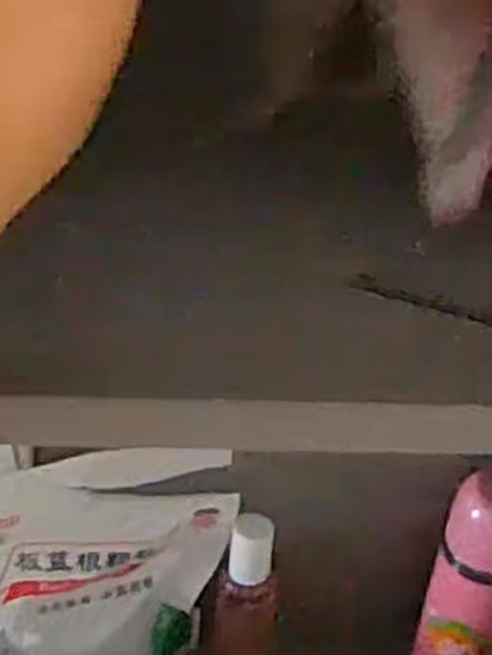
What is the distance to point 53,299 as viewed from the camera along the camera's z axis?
0.678 metres

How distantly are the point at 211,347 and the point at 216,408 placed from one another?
44 mm

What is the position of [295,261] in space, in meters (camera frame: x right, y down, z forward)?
(0.034, -0.044, 0.700)

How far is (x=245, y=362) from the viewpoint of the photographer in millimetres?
715

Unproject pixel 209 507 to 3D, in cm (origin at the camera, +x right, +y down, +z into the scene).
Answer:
(-2.4, 12.1, 67.0)

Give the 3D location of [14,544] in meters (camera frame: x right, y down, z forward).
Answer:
(-0.155, 0.145, 0.668)

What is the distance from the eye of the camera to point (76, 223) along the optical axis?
67.2 cm

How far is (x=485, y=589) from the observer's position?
2.293ft

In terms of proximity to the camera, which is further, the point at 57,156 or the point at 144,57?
the point at 144,57

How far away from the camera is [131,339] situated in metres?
0.700

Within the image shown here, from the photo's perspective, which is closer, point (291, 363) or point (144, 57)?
point (144, 57)

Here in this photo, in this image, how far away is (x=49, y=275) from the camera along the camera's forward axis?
669mm

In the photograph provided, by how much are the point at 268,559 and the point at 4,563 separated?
18.2 cm

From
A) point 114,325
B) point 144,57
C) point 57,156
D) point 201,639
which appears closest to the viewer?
point 57,156

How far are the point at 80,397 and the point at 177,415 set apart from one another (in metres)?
0.068

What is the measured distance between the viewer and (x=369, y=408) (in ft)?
2.370

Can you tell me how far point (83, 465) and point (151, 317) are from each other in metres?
0.112

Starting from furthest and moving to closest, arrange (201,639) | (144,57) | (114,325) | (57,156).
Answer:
(201,639)
(114,325)
(144,57)
(57,156)

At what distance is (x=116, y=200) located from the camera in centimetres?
67.2

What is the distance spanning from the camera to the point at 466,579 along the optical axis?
0.701 metres

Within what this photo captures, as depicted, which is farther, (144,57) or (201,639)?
(201,639)

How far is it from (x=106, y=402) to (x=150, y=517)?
85 millimetres
